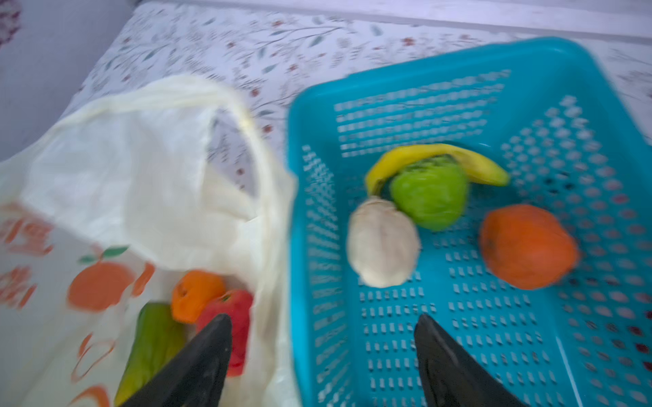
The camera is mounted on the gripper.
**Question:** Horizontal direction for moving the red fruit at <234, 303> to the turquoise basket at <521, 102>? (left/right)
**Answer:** right

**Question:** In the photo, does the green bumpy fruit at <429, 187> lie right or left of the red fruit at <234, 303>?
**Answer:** right

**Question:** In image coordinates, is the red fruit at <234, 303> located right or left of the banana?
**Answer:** left

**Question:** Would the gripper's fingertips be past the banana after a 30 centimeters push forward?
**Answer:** yes

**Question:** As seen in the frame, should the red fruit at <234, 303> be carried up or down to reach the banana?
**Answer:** up

